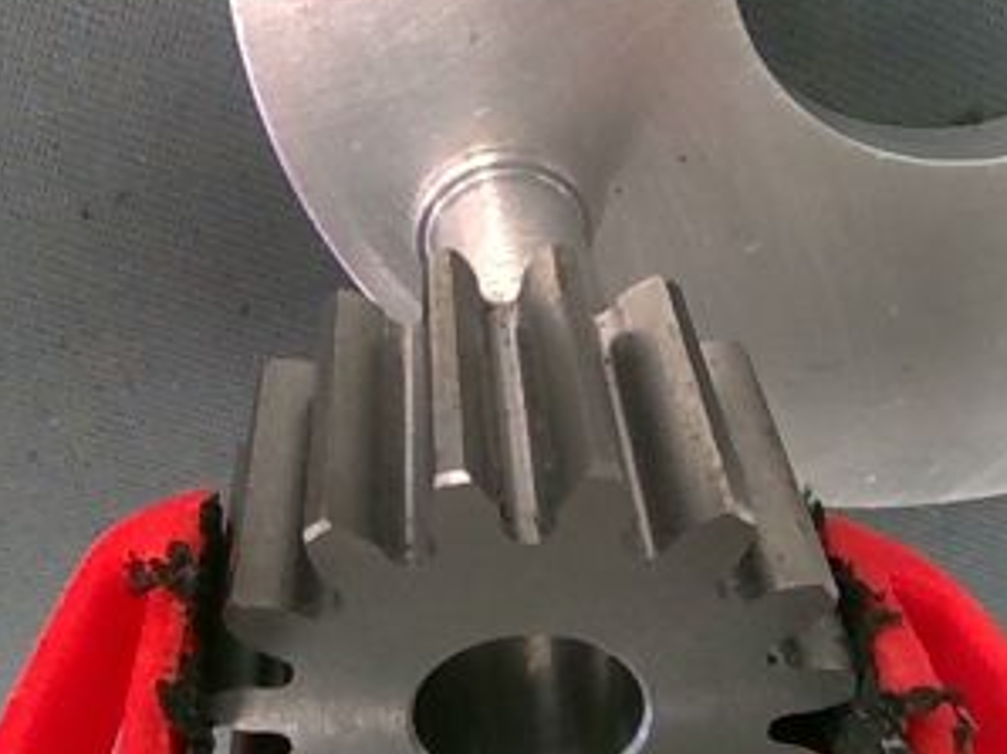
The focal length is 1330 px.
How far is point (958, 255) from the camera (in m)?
0.134
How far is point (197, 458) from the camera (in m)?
0.151
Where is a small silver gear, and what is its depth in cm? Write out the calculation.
Location: (532, 583)
Edges: (230, 557), (831, 580)
Apparent size = √((831 - 230)² + (580 - 557)²) = 601 px
Physical size ≈ 3.7 cm
Distance = focal length × physical size / apparent size = 1330 × 3.7 / 601 = 8.2 cm
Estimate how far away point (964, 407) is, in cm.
14.4
